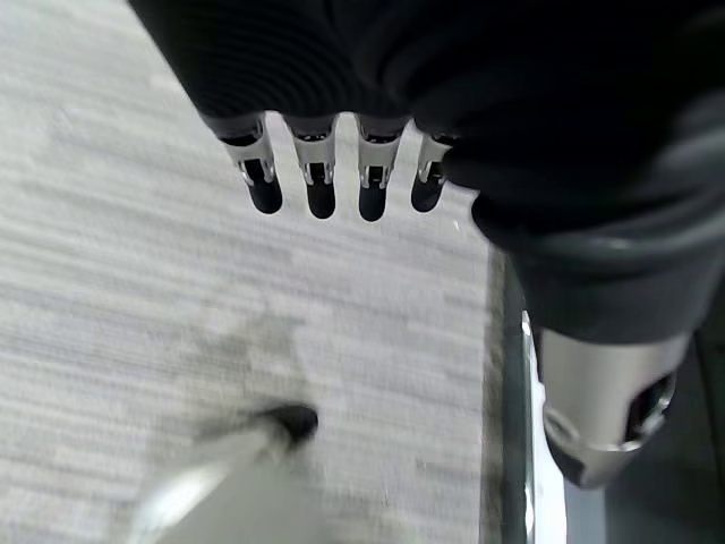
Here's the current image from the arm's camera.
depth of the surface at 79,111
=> Around 0.689 meters.
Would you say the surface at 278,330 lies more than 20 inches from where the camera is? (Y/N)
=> Y.
